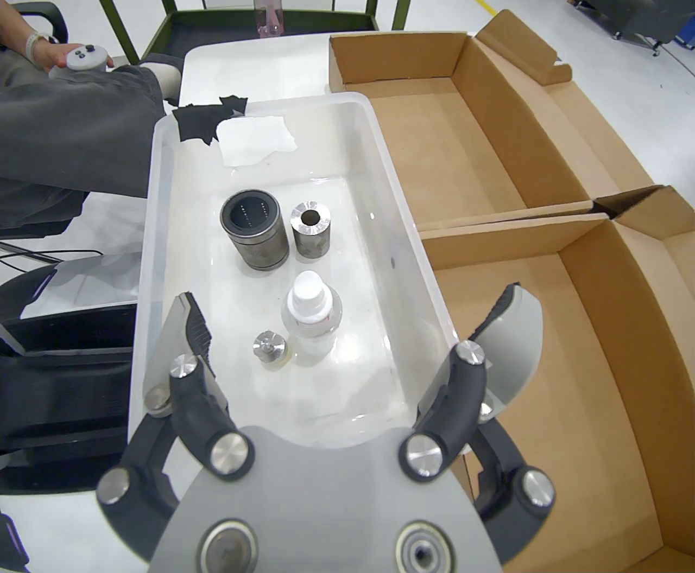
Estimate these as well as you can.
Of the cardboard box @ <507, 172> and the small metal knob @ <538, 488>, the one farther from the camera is the cardboard box.
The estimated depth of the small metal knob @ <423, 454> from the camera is 0.055 metres.
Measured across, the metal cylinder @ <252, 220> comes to 0.047 metres.
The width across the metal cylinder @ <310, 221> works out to 0.035 metres.
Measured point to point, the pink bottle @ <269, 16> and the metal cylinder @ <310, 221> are 0.762 metres apart.
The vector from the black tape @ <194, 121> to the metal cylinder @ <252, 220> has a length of 0.102 metres.
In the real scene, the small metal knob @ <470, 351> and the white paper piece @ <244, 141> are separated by 0.279 metres, point to point.
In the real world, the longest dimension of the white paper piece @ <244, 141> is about 0.071 metres.
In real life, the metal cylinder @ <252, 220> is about 0.080 metres long.
